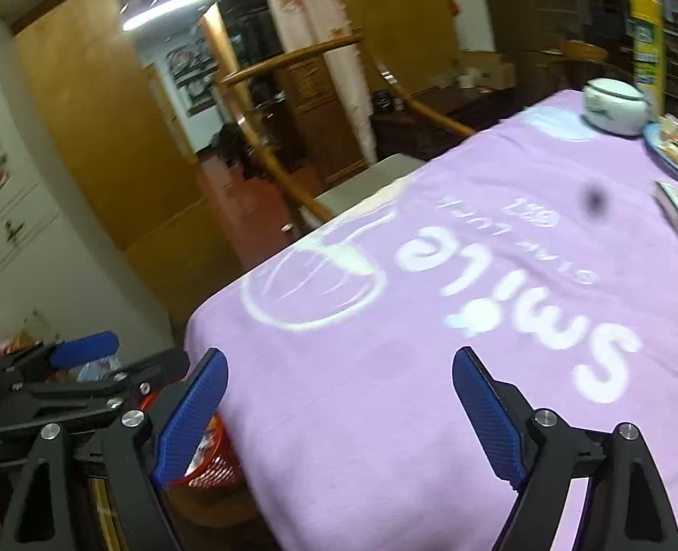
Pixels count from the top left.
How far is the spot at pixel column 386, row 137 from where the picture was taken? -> 1.78 metres
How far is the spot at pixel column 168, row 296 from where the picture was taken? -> 1.60 metres
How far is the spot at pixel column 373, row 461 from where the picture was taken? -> 0.18 metres
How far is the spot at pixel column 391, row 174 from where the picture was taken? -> 1.00 metres
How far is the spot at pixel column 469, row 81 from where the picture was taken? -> 1.86 metres
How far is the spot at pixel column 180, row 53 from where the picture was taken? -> 3.72 metres
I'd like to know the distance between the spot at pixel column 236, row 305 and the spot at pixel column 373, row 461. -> 0.20 metres
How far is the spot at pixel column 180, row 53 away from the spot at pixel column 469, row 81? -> 4.38 metres
